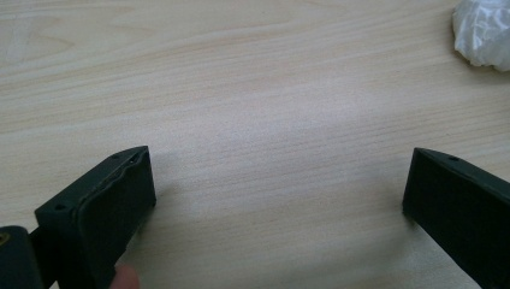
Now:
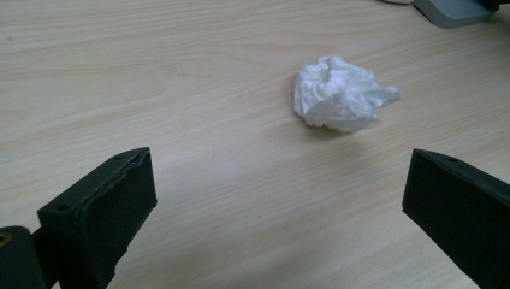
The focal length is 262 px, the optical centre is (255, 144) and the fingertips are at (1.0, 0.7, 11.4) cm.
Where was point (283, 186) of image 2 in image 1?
[442, 131]
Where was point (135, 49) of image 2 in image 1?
out of view
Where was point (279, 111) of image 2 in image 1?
[431, 48]
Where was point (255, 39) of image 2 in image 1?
out of view
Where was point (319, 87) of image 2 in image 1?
[506, 13]
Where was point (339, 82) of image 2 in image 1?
out of view
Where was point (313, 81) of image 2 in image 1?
[494, 7]
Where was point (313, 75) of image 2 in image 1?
[492, 0]
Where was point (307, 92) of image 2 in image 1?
[483, 21]
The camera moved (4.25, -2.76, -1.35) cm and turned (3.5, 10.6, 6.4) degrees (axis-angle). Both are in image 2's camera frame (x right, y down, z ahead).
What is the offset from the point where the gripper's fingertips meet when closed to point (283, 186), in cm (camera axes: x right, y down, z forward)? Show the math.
In image 1: (442, 131)
Lens distortion: small
Corrected for the turn = (442, 131) rotated by (-3.5, -10.6, -6.4) degrees = (375, 131)
Disparity in x = 375 - 283 = 92 px
Pixels from centre = 375 - 255 = 120 px
Depth = (focal length × move right - pixels from centre × move ahead) / disparity = (262 × 4.25 - 120 × (-1.35)) / 92 = (1113.5 - (-162)) / 92 = 1275.5 / 92 = 13.9 cm
Right of the camera = (x - centre x) × depth / focal length = (283 - 255) × 13.9 / 262 = 1.5 cm
Down from the camera = (y - centre y) × depth / focal length = (186 - 144) × 13.9 / 262 = 2.2 cm
From the fingertips = (right, down, depth) - fingertips = (1.5, 2.2, 13.9) - (1.0, 0.7, 11.4) = (0.5, 1.5, 2.5) cm
Would closing now pinch that exact spot? no
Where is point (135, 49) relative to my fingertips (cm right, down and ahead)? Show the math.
In image 1: out of view, so can't triangulate
Depth ≈ 17.4 cm
Right of the camera = (x - centre x) × depth / focal length = (135 - 255) × 17.4 / 262 = -8.0 cm
Down from the camera = (y - centre y) × depth / focal length = (49 - 144) × 17.4 / 262 = -6.3 cm
From the fingertips = (right, down, depth) - fingertips = (-8.0, -6.3, 17.4) - (1.0, 0.7, 11.4) = (-9.0, -7.0, 6.0) cm
Would closing now pinch that exact spot? no
